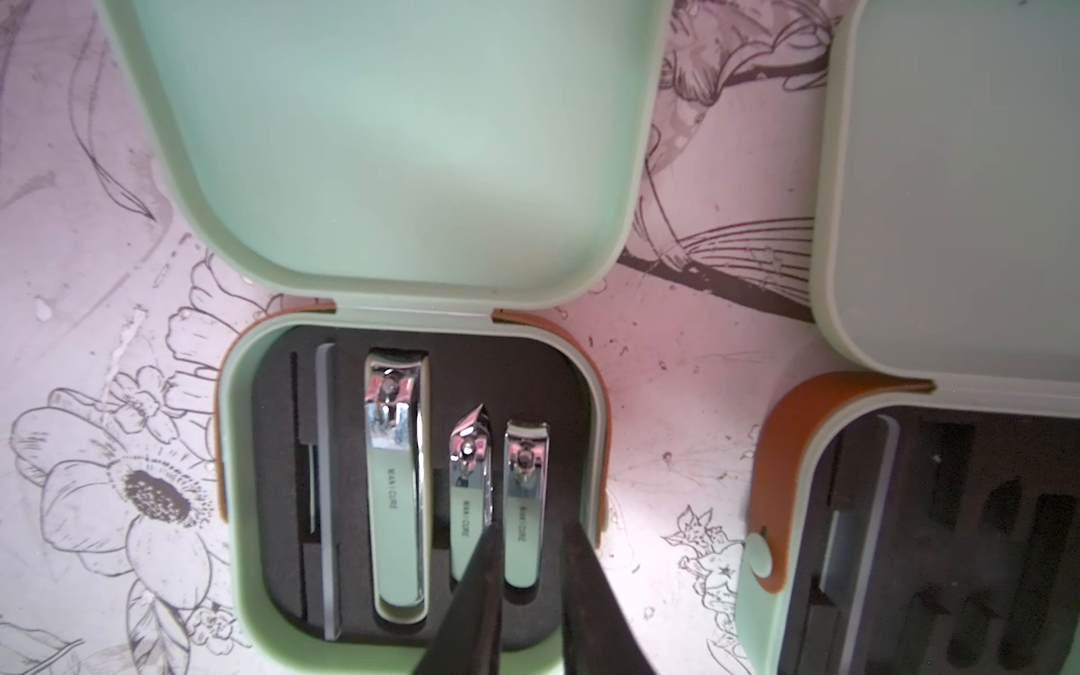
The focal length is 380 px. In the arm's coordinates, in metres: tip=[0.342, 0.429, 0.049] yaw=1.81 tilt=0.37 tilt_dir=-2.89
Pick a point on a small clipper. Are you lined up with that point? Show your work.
Small clipper: pixel (470, 439)
Spot straight below the gripper: (534, 505)
Offset right in the image ≈ -0.019 m
Offset up in the image ≈ 0.019 m
Image right, in the arm's axes = (cos(yaw), sin(yaw)) = (cos(1.81), sin(1.81)) = (-0.237, 0.972)
Image up, in the arm's axes = (-sin(yaw), cos(yaw)) = (-0.972, -0.237)
Move = offset right × image right + offset up × image up = -0.019 × (-0.237, 0.972) + 0.019 × (-0.972, -0.237) = (-0.014, -0.023) m
Goal = tip + move = (0.342, 0.429) + (-0.014, -0.023) = (0.328, 0.406) m
Distance to move = √((-0.014)² + (-0.023)²) = 0.027 m
Lined up (within 0.02 m)? 0.027 ≥ 0.02, so no
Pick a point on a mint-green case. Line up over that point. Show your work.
Mint-green case: pixel (946, 270)
Spot straight below the gripper: (534, 505)
Offset right in the image ≈ 0.125 m
Offset up in the image ≈ 0.066 m
Image right, in the arm's axes = (cos(yaw), sin(yaw)) = (cos(1.81), sin(1.81)) = (-0.237, 0.972)
Image up, in the arm's axes = (-sin(yaw), cos(yaw)) = (-0.972, -0.237)
Move = offset right × image right + offset up × image up = 0.125 × (-0.237, 0.972) + 0.066 × (-0.972, -0.237) = (-0.094, 0.106) m
Goal = tip + move = (0.342, 0.429) + (-0.094, 0.106) = (0.248, 0.535) m
Distance to move = √((-0.094)² + 0.106²) = 0.142 m
Lined up already (within 0.02 m)? 0.142 ≥ 0.02, so no
